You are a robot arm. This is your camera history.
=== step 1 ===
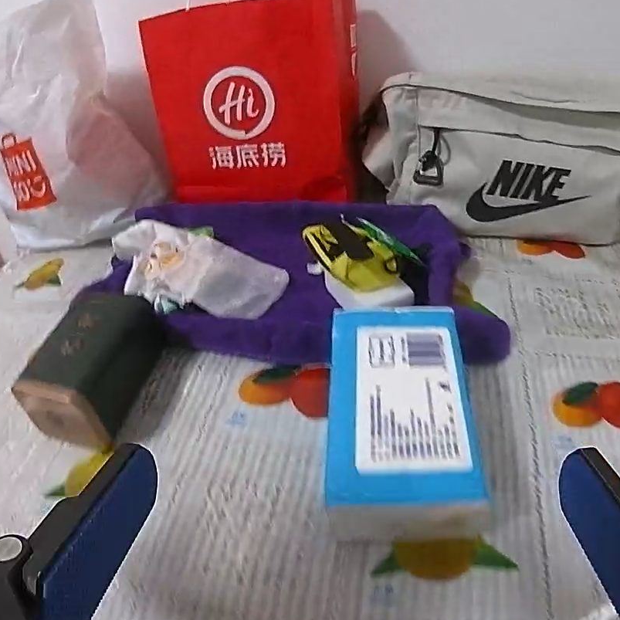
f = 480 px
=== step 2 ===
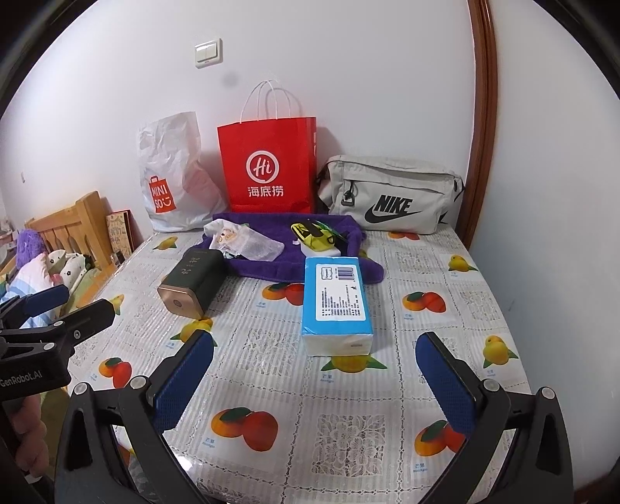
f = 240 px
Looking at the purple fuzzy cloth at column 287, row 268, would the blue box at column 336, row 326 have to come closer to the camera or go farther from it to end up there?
farther
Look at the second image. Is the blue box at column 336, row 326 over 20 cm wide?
no
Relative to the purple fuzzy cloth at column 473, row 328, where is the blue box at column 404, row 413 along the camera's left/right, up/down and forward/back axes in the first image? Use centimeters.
left: 6.6 cm, down: 4.6 cm, back: 10.3 cm
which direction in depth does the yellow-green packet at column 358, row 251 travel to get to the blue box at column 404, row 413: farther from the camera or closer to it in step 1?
closer
